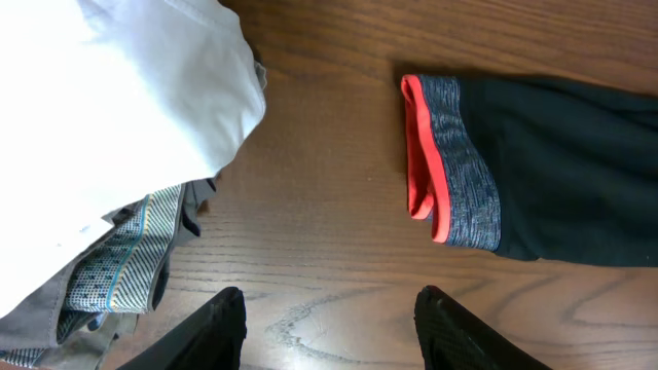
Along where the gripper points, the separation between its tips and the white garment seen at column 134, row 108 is 8.9 cm.
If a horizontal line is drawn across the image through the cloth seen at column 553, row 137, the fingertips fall below it.
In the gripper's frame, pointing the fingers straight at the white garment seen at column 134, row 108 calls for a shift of 9.4 cm to the left and 3.5 cm up.
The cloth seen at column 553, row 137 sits 33.5 cm from the camera.
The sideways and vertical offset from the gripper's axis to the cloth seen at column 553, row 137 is 22.5 cm to the right and 3.1 cm down.
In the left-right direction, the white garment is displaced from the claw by 9.4 cm to the left.
